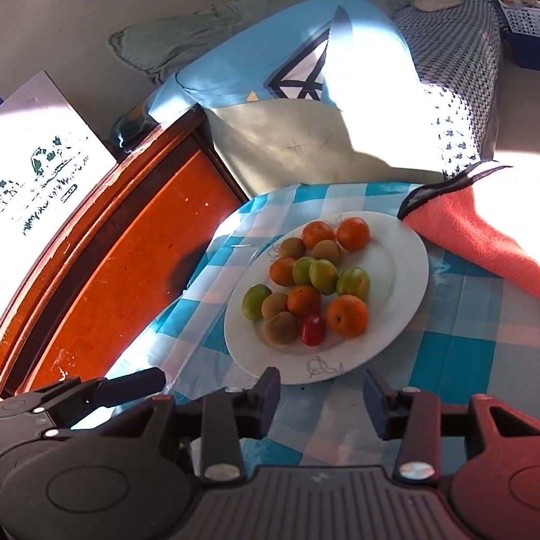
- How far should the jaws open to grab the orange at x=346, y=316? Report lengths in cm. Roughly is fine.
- 3cm or so.
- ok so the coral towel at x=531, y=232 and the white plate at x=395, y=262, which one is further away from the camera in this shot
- That's the white plate.
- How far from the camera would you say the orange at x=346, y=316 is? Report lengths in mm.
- About 245mm.
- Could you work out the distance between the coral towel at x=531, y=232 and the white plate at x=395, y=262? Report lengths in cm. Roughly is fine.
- It's about 12cm.
